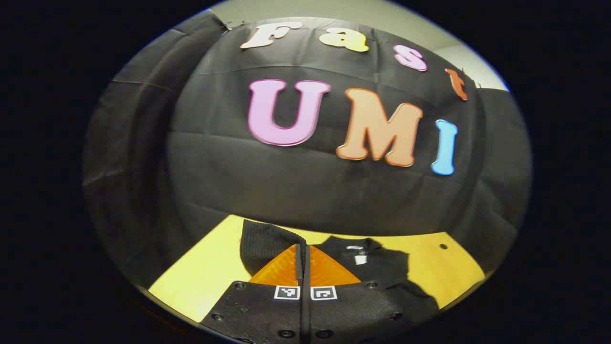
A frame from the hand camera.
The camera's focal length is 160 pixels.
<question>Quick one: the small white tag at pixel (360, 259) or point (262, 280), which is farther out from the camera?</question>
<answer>The small white tag at pixel (360, 259).</answer>
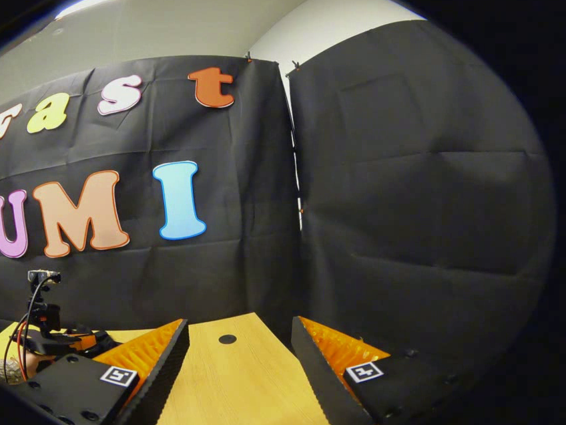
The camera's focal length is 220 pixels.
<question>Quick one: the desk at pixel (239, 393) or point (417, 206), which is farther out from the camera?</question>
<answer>Point (417, 206).</answer>
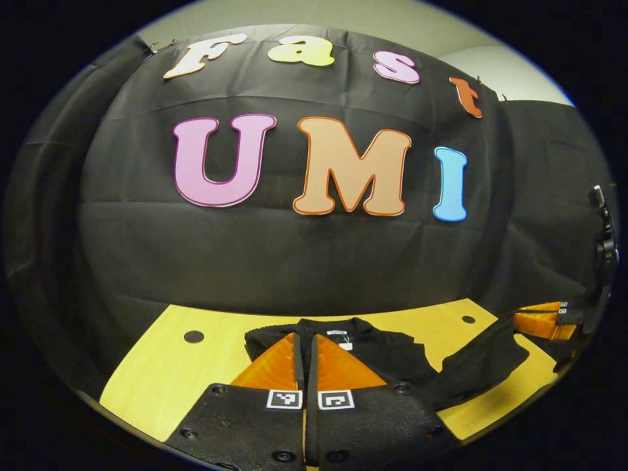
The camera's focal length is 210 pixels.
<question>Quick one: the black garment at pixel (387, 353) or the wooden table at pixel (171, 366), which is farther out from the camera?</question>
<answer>The black garment.</answer>
